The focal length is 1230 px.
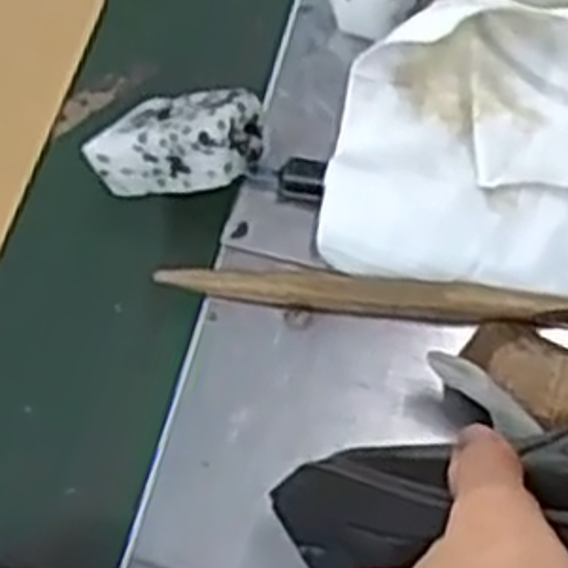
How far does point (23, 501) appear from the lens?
22.29 inches

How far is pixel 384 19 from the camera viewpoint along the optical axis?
1.867 ft

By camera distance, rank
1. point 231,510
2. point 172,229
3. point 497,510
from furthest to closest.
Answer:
1. point 172,229
2. point 231,510
3. point 497,510

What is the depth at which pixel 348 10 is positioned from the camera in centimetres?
56.9

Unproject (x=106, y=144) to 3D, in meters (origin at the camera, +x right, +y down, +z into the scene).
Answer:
(-0.078, -0.062, 0.559)

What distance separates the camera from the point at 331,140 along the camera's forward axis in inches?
22.83

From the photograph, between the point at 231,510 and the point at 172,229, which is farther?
the point at 172,229

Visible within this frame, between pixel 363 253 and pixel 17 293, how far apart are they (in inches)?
6.63

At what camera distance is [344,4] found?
56.7cm

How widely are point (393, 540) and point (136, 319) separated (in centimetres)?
25.5

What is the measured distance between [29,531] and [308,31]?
26.6 cm

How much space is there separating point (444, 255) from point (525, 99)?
7.8cm

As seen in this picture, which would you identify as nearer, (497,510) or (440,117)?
(497,510)

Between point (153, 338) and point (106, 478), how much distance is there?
2.65 inches

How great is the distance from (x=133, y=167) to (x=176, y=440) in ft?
0.402

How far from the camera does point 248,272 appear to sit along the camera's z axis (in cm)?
55.6

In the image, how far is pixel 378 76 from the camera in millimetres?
554

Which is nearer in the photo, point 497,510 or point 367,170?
point 497,510

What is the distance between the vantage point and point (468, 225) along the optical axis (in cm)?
54.2

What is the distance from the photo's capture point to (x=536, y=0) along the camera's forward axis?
1.762ft

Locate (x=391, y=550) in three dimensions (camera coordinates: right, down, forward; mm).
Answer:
(32, 79, 365)

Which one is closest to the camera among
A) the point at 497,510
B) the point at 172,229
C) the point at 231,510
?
the point at 497,510

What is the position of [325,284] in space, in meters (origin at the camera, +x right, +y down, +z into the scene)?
(0.018, 0.000, 0.544)
